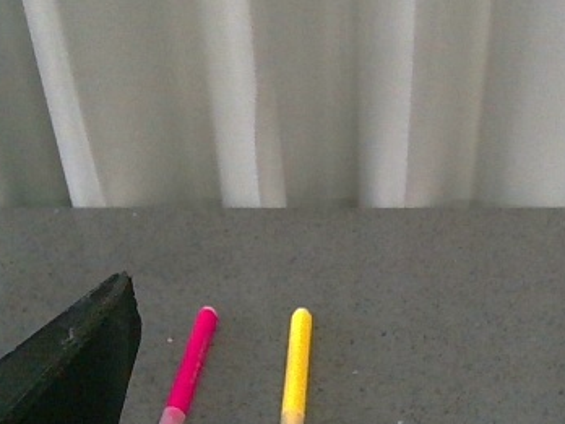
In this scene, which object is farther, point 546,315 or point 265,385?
point 546,315

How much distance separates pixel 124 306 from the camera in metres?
0.100

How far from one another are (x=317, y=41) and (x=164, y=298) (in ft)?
0.879

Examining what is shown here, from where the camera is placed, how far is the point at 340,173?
2.200 ft

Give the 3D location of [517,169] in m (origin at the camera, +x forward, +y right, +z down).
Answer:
(0.636, 0.238, -0.042)

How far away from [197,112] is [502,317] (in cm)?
35.4

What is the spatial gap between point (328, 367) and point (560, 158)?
0.319 meters

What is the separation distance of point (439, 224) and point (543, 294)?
0.128 m

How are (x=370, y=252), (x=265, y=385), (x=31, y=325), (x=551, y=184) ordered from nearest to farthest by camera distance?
(x=265, y=385), (x=31, y=325), (x=370, y=252), (x=551, y=184)

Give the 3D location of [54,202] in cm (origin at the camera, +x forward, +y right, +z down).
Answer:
(73.0, -24.7, -1.2)

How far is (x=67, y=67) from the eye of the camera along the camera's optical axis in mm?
587

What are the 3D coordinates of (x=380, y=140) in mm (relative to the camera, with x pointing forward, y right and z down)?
(612, 95, -69)

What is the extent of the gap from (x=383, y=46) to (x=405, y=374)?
0.912 feet

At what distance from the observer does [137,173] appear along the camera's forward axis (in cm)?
68.0

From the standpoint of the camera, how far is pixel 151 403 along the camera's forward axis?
0.462 metres

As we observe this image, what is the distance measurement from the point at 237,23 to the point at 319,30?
0.279 ft

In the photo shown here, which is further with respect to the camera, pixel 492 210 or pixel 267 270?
pixel 492 210

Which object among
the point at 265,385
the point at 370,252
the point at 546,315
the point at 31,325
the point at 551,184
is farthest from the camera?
the point at 551,184

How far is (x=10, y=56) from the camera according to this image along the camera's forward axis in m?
0.648

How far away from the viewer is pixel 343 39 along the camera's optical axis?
1.939ft

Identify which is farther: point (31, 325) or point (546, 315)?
point (31, 325)

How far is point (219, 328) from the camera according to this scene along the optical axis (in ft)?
1.698

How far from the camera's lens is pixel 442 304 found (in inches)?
20.51
